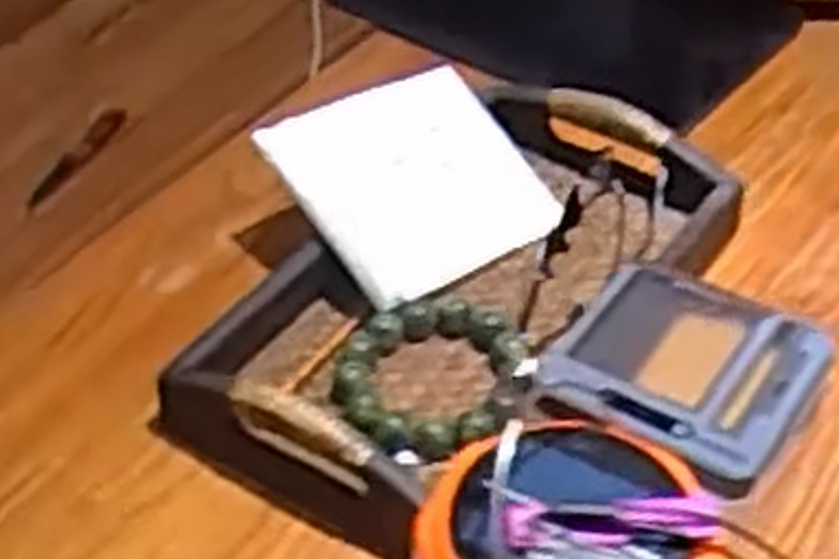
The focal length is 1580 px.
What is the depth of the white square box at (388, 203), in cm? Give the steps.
Edges: (341, 97), (476, 275)
Actual size ~ 11.2 cm
Size in the image = sqrt((476 - 341)**2 + (275 - 97)**2) = 223 px
Distance from the camera = focal length * actual size / size in the image = 1580 * 11.2 / 223 = 79.4 cm
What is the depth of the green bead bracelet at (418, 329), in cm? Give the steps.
Edges: (330, 378), (527, 378)
Actual size ~ 9.0 cm
Size in the image = 527 - 330 = 197 px
Distance from the camera = focal length * actual size / size in the image = 1580 * 9.0 / 197 = 72.2 cm
